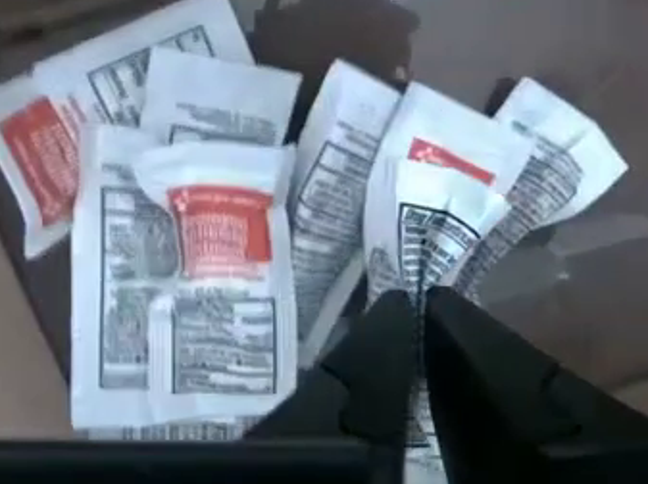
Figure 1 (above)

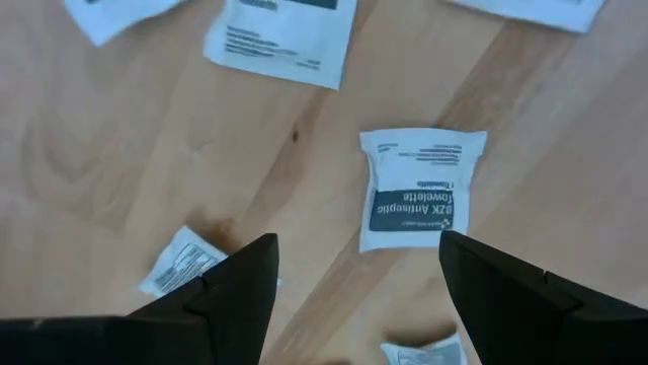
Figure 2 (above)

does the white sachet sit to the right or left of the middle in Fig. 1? left
